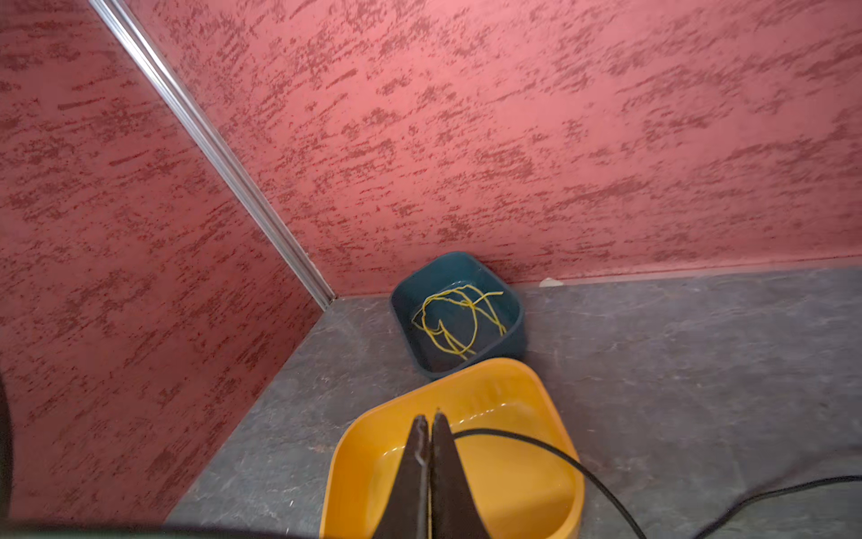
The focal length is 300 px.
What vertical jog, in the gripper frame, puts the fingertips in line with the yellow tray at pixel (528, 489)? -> 23.0 cm down
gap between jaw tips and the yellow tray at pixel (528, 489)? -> 27.3 cm
